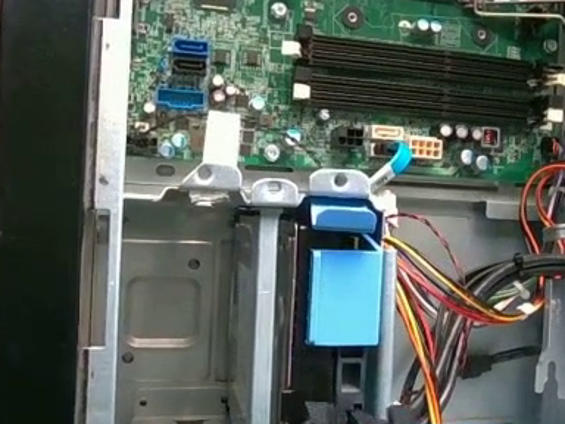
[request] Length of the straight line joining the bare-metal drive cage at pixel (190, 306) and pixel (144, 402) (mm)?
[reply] about 52 mm
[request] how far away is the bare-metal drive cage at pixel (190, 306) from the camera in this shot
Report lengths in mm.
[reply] about 302 mm
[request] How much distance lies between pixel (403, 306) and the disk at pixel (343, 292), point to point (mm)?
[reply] about 98 mm
